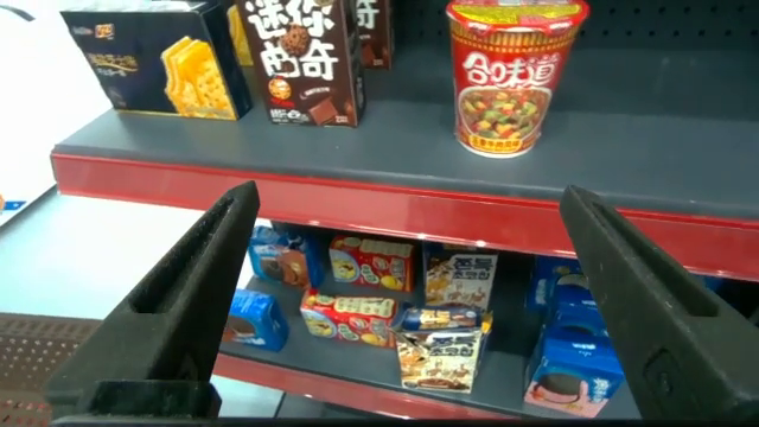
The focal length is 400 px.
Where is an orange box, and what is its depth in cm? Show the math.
Location: (372, 262)
Edge pixels: (330, 258), (412, 268)
Size in the image = sqrt((412 - 330)^2 + (268 - 258)^2) = 83 px
Actual size ≈ 14.8 cm
Depth = focal length * actual size / size in the image = 400 * 14.8 / 83 = 71.3 cm
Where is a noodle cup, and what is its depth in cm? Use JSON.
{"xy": [512, 34], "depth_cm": 25.1}
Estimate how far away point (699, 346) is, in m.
0.071
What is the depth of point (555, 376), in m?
0.498
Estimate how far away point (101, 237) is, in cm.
140.3
